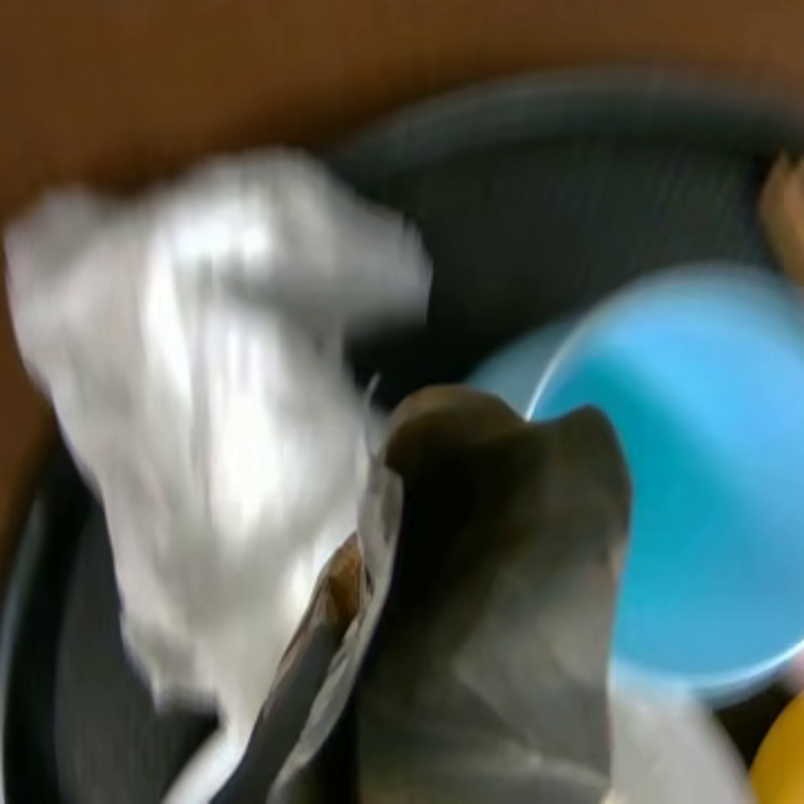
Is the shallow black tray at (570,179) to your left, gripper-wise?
Nope

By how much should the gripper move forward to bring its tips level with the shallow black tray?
0.159m

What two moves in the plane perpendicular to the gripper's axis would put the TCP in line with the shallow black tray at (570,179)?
Right by 0.066m and up by 0.036m

